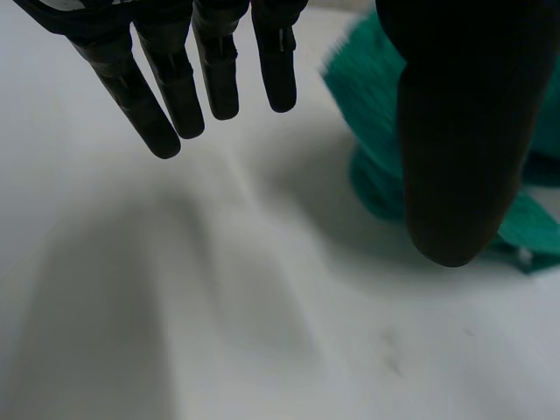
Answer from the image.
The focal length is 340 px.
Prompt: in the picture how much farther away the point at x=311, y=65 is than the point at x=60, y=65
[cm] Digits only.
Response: 12.4

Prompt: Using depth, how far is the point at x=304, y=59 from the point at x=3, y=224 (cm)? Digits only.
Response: 38.4

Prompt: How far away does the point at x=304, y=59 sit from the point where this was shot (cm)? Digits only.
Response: 45.7

